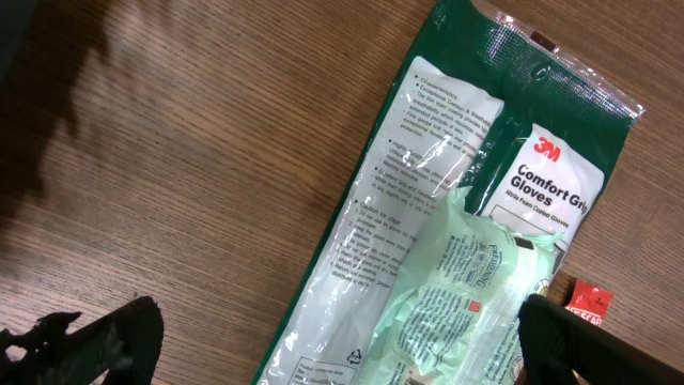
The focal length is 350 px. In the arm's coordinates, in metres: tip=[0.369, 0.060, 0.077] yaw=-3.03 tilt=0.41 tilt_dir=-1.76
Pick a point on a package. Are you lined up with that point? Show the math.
Package: pixel (483, 85)
Where the gripper would land: (320, 246)
Offset right in the image ≈ 0.084 m
Offset up in the image ≈ 0.085 m
Image right, in the arm's axes = (cos(yaw), sin(yaw)) = (cos(-3.03), sin(-3.03)) = (-0.994, -0.111)
Image up, in the arm's axes = (-sin(yaw), cos(yaw)) = (0.111, -0.994)
Move = offset right · image right + offset up · image up = 0.084 · (-0.994, -0.111) + 0.085 · (0.111, -0.994) = (-0.074, -0.094) m
Target = tip + move = (0.369, 0.060) + (-0.074, -0.094) = (0.295, -0.034) m
Distance to move = √((-0.074)² + (-0.094)²) = 0.120 m
Lined up (within 0.02 m)? 0.120 ≥ 0.02, so no
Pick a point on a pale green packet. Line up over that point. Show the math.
Pale green packet: pixel (476, 266)
Where the gripper would land: (320, 246)
Offset right in the image ≈ 0.065 m
Offset up in the image ≈ -0.001 m
Image right, in the arm's axes = (cos(yaw), sin(yaw)) = (cos(-3.03), sin(-3.03)) = (-0.994, -0.111)
Image up, in the arm's axes = (-sin(yaw), cos(yaw)) = (0.111, -0.994)
Move = offset right · image right + offset up · image up = 0.065 · (-0.994, -0.111) + (-0.001) · (0.111, -0.994) = (-0.065, -0.006) m
Target = tip + move = (0.369, 0.060) + (-0.065, -0.006) = (0.304, 0.054) m
Distance to move = √((-0.065)² + (-0.006)²) = 0.065 m
Lined up to begin with (within 0.02 m)? 0.065 ≥ 0.02, so no
